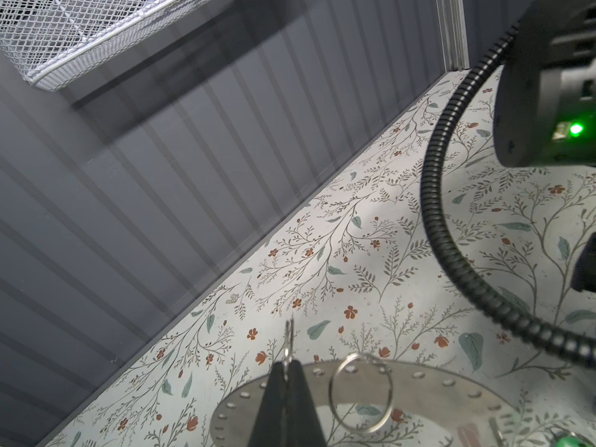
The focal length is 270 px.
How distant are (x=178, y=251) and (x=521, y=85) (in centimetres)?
49.2

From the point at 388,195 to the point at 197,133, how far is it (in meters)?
0.334

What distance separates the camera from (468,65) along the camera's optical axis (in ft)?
2.368

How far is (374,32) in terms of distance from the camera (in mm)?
586

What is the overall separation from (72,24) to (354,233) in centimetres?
40.4

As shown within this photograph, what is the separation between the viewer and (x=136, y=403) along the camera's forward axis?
39.0 centimetres

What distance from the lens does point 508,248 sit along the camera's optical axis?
0.315 m

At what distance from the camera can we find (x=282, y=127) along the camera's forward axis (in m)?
0.534

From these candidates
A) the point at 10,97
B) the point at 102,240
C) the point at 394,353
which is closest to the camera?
the point at 394,353

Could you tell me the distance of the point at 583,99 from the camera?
110 millimetres

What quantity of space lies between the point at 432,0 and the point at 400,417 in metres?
0.792

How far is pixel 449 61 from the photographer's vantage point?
0.729m

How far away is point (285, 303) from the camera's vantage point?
1.310 ft

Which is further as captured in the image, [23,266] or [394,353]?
[23,266]

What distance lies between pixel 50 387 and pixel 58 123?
1.303 ft

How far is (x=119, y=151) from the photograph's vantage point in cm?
39.9

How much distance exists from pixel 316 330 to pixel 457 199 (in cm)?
25.9

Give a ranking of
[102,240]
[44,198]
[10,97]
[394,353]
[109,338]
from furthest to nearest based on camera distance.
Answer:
1. [109,338]
2. [102,240]
3. [44,198]
4. [10,97]
5. [394,353]

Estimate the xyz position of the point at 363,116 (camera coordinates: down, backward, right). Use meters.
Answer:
(-0.229, -0.636, 0.148)

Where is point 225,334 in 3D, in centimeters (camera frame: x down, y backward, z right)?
(15.5, -40.7, -10.8)

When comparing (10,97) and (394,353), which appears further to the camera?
(10,97)

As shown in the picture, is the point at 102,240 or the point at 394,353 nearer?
the point at 394,353

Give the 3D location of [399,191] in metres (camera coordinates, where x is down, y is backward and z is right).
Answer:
(-0.049, -0.460, 0.166)
